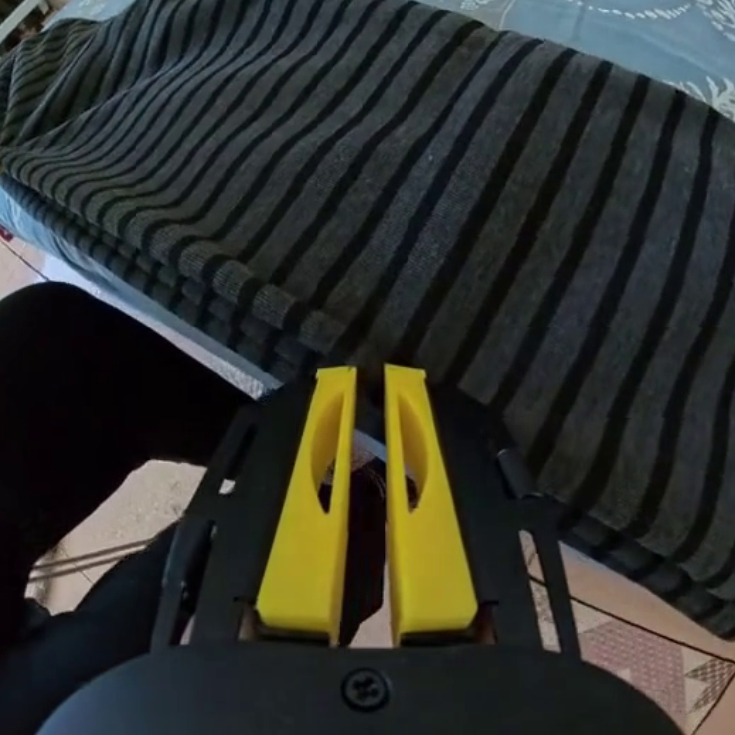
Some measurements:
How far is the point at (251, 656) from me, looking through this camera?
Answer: 4.6 cm
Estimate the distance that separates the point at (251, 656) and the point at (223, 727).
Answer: 1.1 cm
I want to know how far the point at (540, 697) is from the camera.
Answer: 4.0 cm
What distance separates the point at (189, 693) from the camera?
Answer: 4.0 cm
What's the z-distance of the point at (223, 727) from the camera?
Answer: 3.7 cm
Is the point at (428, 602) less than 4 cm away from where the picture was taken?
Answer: No
